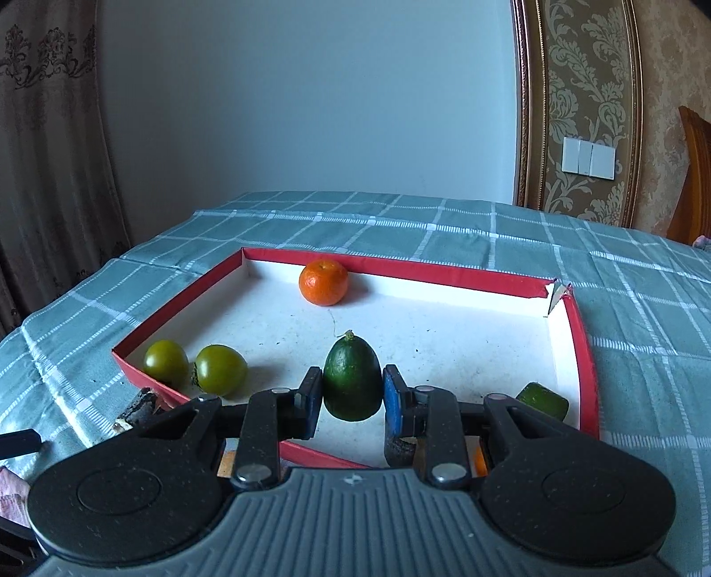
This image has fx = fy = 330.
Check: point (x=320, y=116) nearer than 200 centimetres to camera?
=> Yes.
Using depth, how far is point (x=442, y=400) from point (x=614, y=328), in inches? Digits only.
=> 10.4
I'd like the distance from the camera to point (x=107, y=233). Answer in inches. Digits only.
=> 36.0
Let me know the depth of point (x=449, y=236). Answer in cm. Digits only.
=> 43.0
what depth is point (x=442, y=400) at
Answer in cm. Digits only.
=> 8.8
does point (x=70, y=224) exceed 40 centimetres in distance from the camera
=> Yes.
